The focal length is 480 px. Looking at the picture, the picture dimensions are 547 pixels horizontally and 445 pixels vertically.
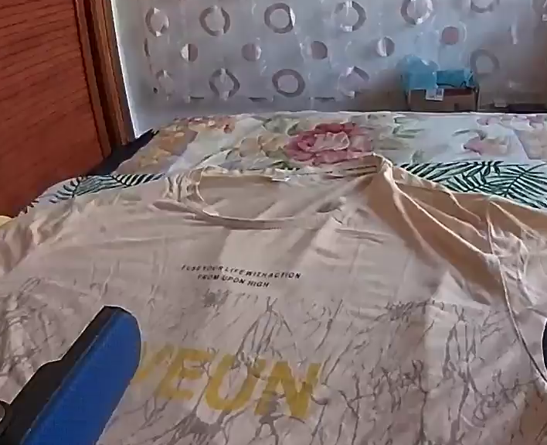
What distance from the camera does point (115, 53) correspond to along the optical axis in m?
2.255

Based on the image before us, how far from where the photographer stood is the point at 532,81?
190.4 centimetres

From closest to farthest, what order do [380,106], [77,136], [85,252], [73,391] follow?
[73,391] → [85,252] → [77,136] → [380,106]

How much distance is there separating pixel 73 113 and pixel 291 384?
1296 millimetres

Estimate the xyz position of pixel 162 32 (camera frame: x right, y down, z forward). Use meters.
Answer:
(-0.587, -0.945, 2.253)

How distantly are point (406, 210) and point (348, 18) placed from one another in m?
1.835

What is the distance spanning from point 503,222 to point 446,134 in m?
0.992

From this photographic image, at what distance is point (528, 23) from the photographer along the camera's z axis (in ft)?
5.853

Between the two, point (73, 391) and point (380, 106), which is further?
point (380, 106)

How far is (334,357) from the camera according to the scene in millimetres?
305

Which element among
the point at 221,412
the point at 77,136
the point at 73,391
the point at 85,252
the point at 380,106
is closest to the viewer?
the point at 73,391

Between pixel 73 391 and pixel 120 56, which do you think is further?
pixel 120 56

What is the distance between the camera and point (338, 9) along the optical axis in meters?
2.000

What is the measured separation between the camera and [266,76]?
7.325 ft

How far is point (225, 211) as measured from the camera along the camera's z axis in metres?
0.496

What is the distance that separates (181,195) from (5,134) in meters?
0.812

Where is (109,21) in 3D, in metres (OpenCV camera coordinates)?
(-0.855, -0.977, 2.155)

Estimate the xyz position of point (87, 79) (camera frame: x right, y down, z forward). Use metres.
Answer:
(-0.603, -0.435, 1.394)

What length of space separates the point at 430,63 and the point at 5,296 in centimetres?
203.2

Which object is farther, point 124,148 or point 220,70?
point 220,70

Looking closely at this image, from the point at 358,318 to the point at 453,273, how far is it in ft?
0.284

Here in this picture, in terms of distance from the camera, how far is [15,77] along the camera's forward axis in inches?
42.78

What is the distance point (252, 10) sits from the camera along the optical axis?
6.879 ft
